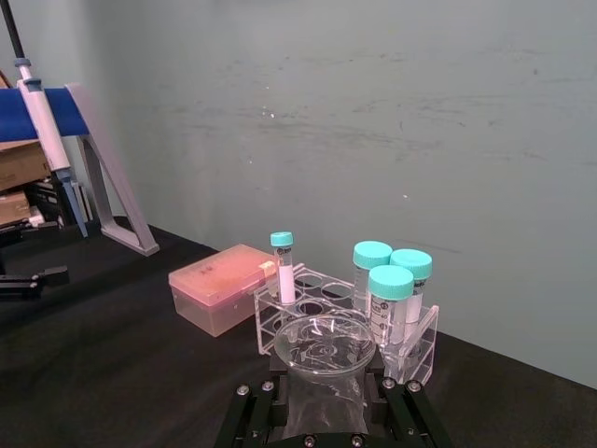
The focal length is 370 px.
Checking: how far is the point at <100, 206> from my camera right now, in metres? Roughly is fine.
0.68 metres
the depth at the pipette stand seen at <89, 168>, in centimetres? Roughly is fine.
62 centimetres
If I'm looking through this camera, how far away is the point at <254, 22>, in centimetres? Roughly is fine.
77 centimetres
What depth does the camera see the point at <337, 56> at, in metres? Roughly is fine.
0.68 metres
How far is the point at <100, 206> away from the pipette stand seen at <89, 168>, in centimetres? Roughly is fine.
9 centimetres
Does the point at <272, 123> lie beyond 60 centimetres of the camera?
Yes
